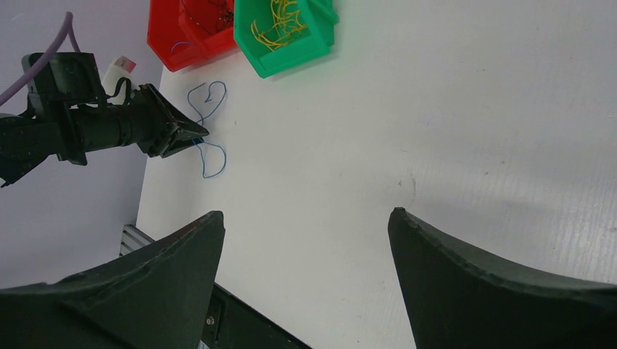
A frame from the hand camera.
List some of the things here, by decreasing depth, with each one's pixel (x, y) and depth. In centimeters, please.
1. red plastic bin: [165, 38]; 59.9 cm
2. red plastic bin: [207, 24]; 53.5 cm
3. yellow string: [287, 25]; 46.5 cm
4. green plastic bin: [319, 17]; 38.6 cm

